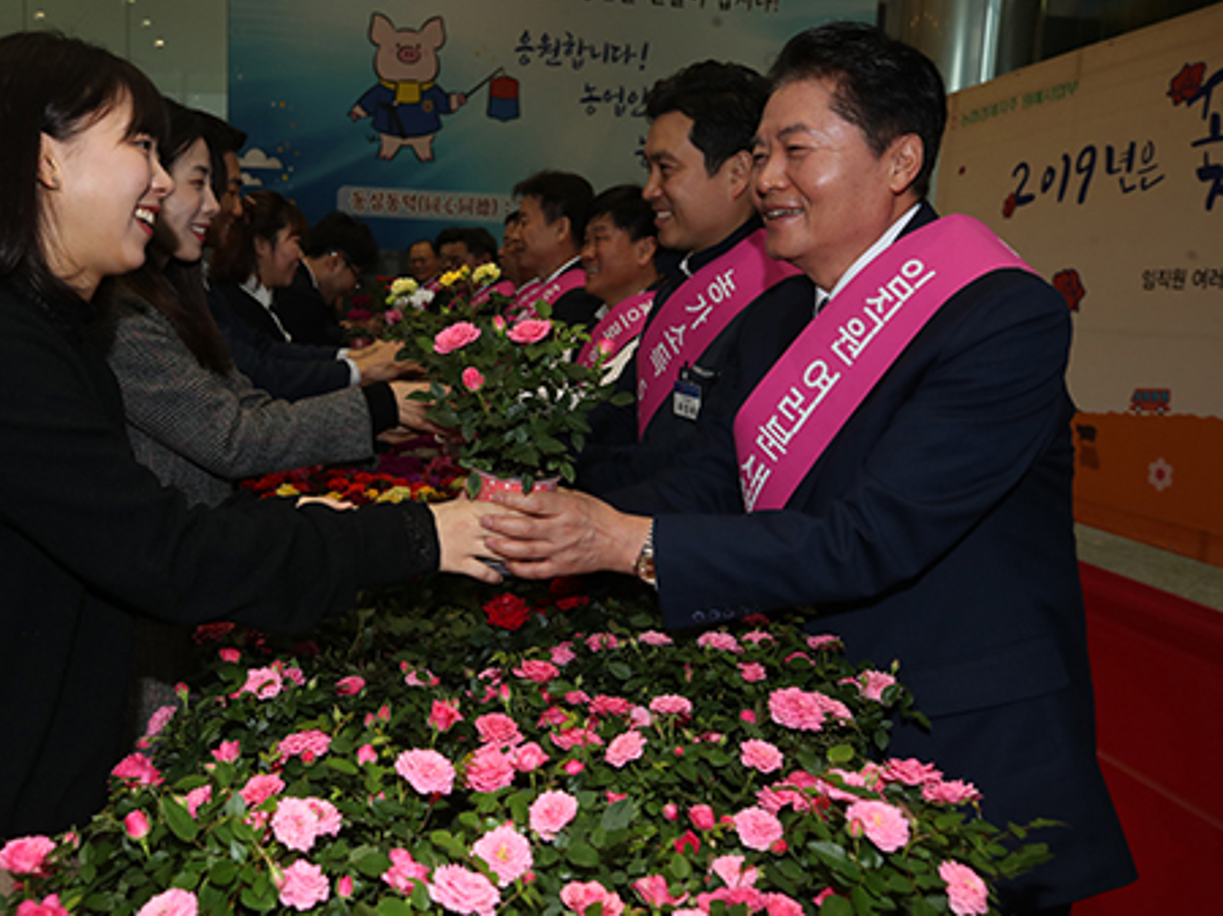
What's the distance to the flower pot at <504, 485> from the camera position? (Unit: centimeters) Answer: Close to 134.2 centimeters.
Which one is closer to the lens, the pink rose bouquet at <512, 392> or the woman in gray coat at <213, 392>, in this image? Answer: The nearer one is the pink rose bouquet.
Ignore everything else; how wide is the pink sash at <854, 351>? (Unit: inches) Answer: About 3.6 inches.
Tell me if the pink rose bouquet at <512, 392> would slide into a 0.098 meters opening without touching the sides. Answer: no
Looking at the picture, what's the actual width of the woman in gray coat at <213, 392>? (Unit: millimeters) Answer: 349 millimeters
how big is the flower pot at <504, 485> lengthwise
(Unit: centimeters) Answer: I'd put the flower pot at <504, 485> at 9.1 centimeters.
